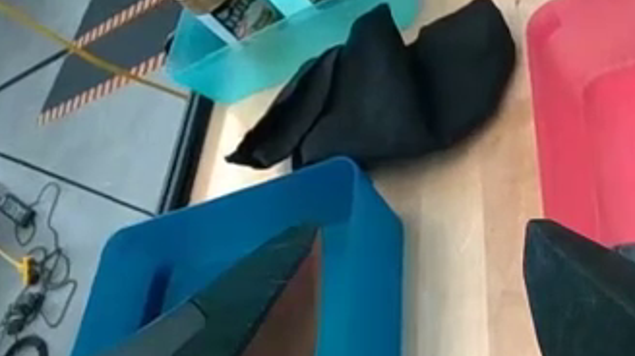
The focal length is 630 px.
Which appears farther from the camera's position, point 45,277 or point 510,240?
point 45,277

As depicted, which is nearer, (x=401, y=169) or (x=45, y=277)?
(x=401, y=169)

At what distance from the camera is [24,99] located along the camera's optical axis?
3.90 metres

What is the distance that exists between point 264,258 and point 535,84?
0.28m

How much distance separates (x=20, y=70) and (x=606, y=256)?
4.67 m

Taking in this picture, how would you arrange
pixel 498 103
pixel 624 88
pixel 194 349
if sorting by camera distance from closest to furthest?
pixel 194 349 → pixel 624 88 → pixel 498 103

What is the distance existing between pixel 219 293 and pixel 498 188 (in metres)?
0.34

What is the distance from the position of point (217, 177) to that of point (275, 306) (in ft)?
1.74

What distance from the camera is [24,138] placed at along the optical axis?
3.57 meters

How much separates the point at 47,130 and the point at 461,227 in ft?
11.13

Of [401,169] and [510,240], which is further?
[401,169]

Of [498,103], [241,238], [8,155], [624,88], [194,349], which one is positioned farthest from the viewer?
[8,155]

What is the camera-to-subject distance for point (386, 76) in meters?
0.43

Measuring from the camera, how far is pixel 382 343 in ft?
1.20

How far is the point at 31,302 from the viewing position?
8.633 ft

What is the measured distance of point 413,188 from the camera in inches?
17.25

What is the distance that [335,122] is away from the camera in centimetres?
45.2

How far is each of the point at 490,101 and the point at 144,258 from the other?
31.1 cm

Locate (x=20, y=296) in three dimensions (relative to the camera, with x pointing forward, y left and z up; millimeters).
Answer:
(2706, 1223, -490)

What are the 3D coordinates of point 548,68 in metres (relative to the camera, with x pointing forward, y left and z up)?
(0.351, -0.134, 0.063)

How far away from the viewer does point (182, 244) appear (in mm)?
520

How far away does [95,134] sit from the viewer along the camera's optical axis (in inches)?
119.17

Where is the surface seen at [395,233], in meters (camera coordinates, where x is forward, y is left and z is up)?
(0.411, -0.052, -0.036)
